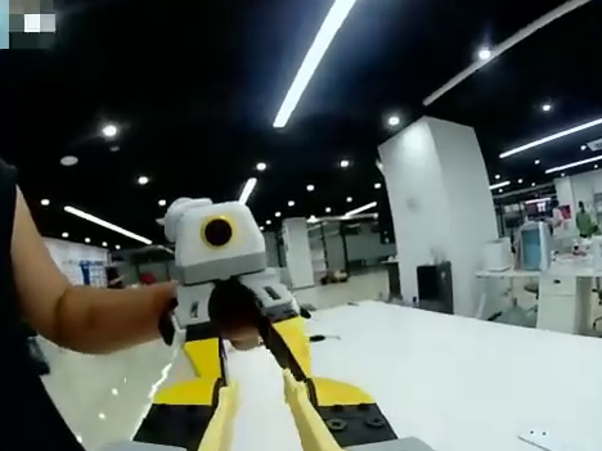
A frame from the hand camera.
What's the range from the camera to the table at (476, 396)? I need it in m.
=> 0.49 m
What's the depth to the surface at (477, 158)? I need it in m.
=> 2.92 m
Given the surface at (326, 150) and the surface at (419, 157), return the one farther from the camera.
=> the surface at (326, 150)
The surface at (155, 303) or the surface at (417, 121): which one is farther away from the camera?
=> the surface at (417, 121)
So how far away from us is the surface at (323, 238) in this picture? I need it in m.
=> 5.62 m
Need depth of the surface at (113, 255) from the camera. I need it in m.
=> 5.04 m
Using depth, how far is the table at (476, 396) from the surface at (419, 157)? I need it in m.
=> 2.90 m
